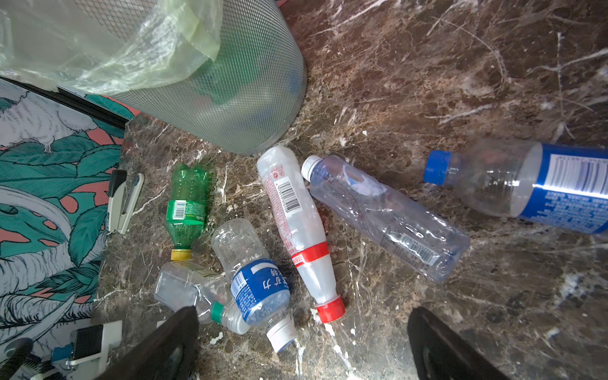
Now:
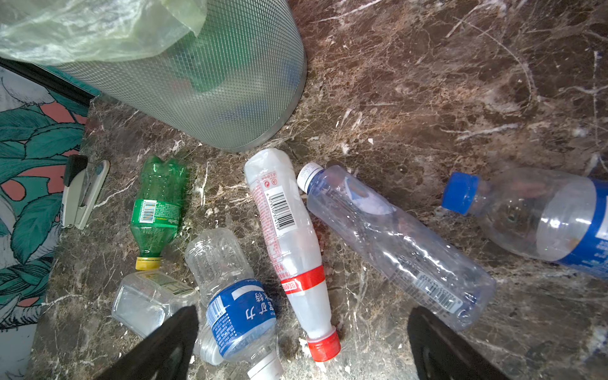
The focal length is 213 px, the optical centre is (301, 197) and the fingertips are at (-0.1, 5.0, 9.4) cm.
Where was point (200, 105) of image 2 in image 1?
[219, 116]
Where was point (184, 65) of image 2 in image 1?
[205, 84]
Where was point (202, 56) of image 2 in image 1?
[219, 76]
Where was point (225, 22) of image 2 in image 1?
[235, 47]
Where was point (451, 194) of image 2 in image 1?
[429, 169]
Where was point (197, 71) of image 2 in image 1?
[215, 88]
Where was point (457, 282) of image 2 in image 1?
[434, 239]
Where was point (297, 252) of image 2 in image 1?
[303, 230]
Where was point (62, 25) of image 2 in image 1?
[122, 65]
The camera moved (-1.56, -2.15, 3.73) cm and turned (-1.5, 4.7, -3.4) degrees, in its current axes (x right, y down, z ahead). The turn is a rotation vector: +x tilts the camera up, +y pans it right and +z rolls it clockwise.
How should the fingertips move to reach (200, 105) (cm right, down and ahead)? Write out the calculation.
Same point in image 1: (219, 116)
Lens distortion: small
Without the rotation = (219, 116) rotated by (1.5, -4.7, 3.4) degrees = (203, 101)
Parallax in y = 101 - 105 = -4 px, too small to triangulate
Depth by eye ≈ 22.4 cm
Right of the camera ≈ -10.6 cm
Down from the camera ≈ -9.0 cm
From the fingertips = (right, down, depth) - fingertips = (-10.6, -9.0, 22.4) - (-0.1, 5.0, 9.4) = (-10.5, -14.0, 13.0) cm
Would closing now pinch that exact spot? no
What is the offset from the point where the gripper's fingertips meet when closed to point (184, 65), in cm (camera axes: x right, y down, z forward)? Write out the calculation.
Same point in image 1: (205, 84)
Lens distortion: small
Without the rotation = (205, 84) rotated by (1.5, -4.7, 3.4) degrees = (189, 66)
Parallax in x = 189 - 184 = 5 px, too small to triangulate
Depth by eye ≈ 18.3 cm
Right of the camera ≈ -10.0 cm
Down from the camera ≈ -10.6 cm
From the fingertips = (right, down, depth) - fingertips = (-10.0, -10.6, 18.3) - (-0.1, 5.0, 9.4) = (-9.9, -15.6, 8.9) cm
Would closing now pinch that exact spot? no
